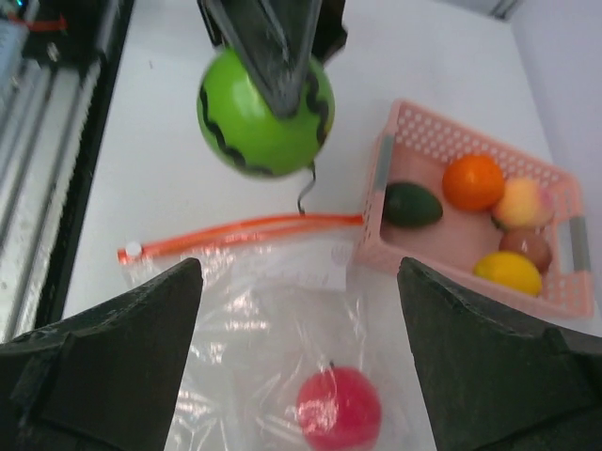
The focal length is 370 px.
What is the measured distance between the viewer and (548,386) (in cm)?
6.1

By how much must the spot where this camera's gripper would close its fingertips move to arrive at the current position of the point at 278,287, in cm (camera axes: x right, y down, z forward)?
(-2.2, 4.4, 20.6)

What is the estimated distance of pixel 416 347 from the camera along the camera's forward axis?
0.427 feet

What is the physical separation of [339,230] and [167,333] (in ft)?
1.039

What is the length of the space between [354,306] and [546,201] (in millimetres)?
306

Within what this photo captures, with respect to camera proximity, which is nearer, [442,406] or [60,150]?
[442,406]

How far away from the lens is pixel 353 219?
0.411m

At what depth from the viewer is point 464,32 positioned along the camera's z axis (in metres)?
0.704

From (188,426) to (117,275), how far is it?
16.1cm

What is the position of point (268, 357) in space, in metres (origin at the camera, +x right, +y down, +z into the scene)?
(-0.037, 0.137, 0.381)

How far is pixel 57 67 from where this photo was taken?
43.1 cm

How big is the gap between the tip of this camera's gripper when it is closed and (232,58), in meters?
0.118

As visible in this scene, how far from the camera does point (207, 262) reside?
39.8 cm

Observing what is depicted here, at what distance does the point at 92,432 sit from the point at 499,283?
0.452m

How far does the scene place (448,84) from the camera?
632 millimetres

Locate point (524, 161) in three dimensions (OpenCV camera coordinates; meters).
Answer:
(0.303, -0.088, 0.501)

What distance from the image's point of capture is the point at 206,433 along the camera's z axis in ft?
1.113

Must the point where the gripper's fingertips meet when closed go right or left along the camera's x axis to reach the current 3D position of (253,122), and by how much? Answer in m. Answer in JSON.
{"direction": "left", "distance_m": 0.024}

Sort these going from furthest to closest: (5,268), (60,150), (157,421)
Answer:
1. (60,150)
2. (5,268)
3. (157,421)

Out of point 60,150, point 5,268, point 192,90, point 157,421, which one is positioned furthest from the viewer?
point 192,90

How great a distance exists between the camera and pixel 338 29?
0.283 meters

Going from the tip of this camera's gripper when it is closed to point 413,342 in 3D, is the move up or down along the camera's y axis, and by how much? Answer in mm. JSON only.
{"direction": "down", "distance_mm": 26}

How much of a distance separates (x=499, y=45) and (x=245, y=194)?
0.624 m

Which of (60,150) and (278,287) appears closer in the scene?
(278,287)

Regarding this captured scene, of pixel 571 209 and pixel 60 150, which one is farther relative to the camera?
pixel 571 209

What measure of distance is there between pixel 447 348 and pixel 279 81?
0.141 metres

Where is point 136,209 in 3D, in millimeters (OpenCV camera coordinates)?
(-182, -17, 399)
